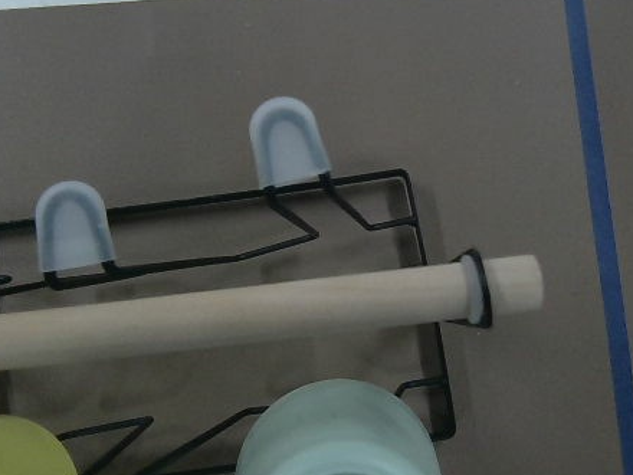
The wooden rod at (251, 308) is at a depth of 16.3cm.
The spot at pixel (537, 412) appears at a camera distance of 32.8cm.
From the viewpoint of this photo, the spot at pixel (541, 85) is 34.7cm away.
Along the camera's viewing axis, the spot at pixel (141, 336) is 16.4cm out.
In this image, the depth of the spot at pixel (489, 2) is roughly 35.4cm.
